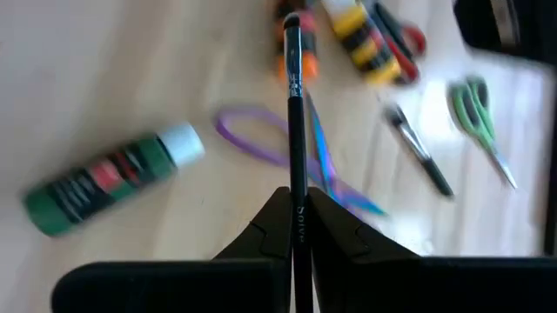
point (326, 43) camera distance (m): 0.28
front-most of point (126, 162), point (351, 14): point (126, 162)
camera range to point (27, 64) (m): 0.17
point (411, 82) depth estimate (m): 0.33
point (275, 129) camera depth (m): 0.25
